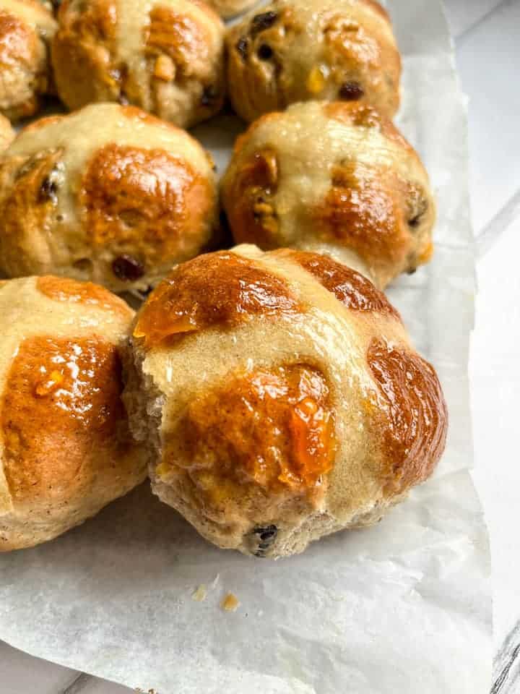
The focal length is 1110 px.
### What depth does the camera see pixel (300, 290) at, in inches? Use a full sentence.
The z-distance from the camera to pixel (300, 290) is 10.6 in.

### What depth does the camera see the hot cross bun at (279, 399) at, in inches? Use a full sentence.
The z-distance from the camera to the hot cross bun at (279, 399) is 9.9 in.

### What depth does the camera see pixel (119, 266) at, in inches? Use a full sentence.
The z-distance from the camera to pixel (119, 266) is 12.6 in.

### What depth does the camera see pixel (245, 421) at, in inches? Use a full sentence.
The z-distance from the camera to pixel (245, 421) is 9.8 in.

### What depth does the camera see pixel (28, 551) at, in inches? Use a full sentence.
The z-distance from the camera to pixel (28, 551) is 11.3 in.

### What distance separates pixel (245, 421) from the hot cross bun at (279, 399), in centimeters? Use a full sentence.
The hot cross bun at (279, 399) lies at a distance from pixel (245, 421) of about 0.9 cm.

